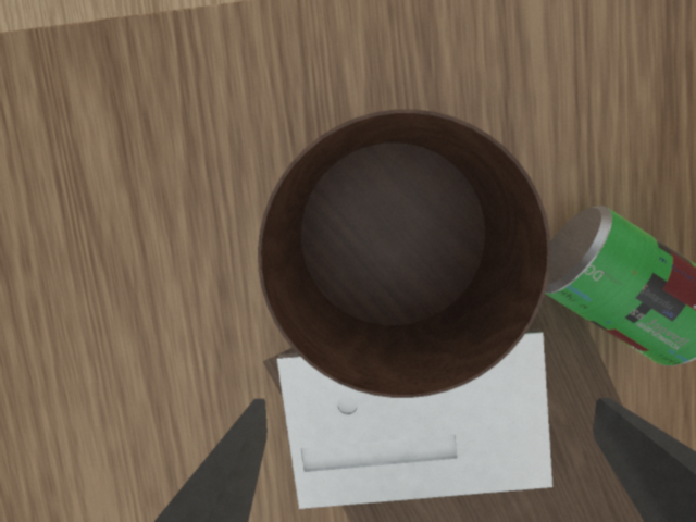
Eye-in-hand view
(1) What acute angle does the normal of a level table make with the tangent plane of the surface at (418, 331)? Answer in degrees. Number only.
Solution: 6
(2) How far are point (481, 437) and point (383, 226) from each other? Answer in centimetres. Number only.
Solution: 19.4
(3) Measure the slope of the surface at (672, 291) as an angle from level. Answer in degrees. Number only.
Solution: 13
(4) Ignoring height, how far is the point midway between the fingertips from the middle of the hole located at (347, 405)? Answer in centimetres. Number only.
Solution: 13.0
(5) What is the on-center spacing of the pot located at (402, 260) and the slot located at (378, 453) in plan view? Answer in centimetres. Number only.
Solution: 18.3
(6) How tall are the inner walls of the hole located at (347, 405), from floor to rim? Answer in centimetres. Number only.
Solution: 0.4
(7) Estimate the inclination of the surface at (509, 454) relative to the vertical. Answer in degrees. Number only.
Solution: 90
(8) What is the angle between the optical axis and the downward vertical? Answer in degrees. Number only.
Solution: 9
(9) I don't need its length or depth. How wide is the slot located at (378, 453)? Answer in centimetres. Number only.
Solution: 2.2
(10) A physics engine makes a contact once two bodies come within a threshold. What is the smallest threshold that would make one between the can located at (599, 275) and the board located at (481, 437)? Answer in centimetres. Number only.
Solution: 3.2
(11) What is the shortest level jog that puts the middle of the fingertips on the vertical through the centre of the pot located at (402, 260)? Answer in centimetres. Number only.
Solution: 1.5
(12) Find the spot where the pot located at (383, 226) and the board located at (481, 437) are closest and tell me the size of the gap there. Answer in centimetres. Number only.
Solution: 1.3
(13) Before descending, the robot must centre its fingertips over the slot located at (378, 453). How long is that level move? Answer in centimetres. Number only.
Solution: 16.9
